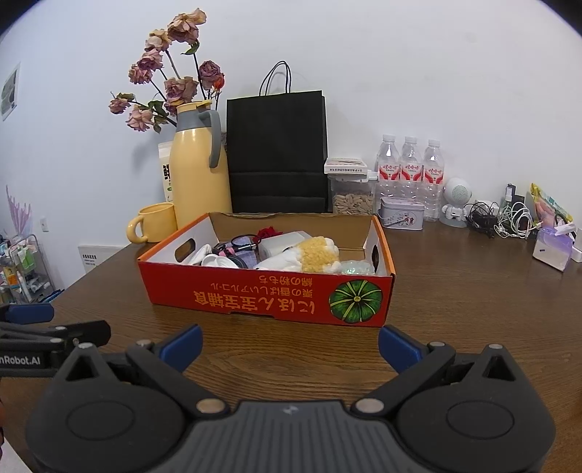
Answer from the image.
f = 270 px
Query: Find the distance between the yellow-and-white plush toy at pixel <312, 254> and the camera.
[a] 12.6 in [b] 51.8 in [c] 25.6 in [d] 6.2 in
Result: [a] 12.6 in
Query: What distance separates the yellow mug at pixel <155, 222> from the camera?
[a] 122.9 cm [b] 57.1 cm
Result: [b] 57.1 cm
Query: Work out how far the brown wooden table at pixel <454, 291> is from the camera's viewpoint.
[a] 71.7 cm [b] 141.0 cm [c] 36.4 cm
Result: [c] 36.4 cm
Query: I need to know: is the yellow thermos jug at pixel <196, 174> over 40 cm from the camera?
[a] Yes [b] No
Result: [a] Yes
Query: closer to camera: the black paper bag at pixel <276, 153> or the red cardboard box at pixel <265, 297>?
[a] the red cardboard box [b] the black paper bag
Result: [a] the red cardboard box
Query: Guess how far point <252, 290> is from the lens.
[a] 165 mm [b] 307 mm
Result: [b] 307 mm
